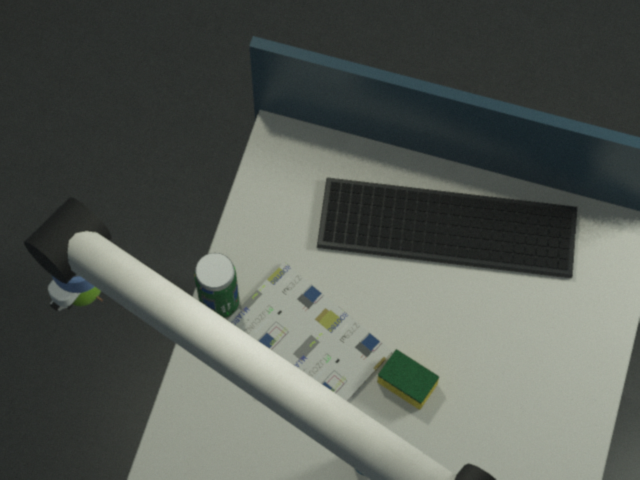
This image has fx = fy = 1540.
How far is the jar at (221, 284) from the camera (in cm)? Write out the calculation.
True size ≈ 6.5 cm
Edge pixels: (196, 288), (237, 283)
Size in pixels = √((237 - 196)² + (288 - 283)²) = 41 px
Distance from the camera = focal length × true size / size in pixels = 1540 × 6.5 / 41 = 244.1 cm
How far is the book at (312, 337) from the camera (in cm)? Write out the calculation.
True size ≈ 23.8 cm
Edge pixels: (256, 291), (365, 381)
Size in pixels = √((365 - 256)² + (381 - 291)²) = 141 px
Distance from the camera = focal length × true size / size in pixels = 1540 × 23.8 / 141 = 259.9 cm
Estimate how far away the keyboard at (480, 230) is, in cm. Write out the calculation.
True size ≈ 43.1 cm
Edge pixels: (321, 212), (574, 242)
Size in pixels = √((574 - 321)² + (242 - 212)²) = 255 px
Distance from the camera = focal length × true size / size in pixels = 1540 × 43.1 / 255 = 260.3 cm
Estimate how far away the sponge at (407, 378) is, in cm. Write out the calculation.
True size ≈ 8.7 cm
Edge pixels: (385, 364), (430, 393)
Size in pixels = √((430 - 385)² + (393 - 364)²) = 54 px
Distance from the camera = focal length × true size / size in pixels = 1540 × 8.7 / 54 = 248.1 cm
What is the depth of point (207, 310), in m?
1.864
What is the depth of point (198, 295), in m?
2.512
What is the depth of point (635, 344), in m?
3.515
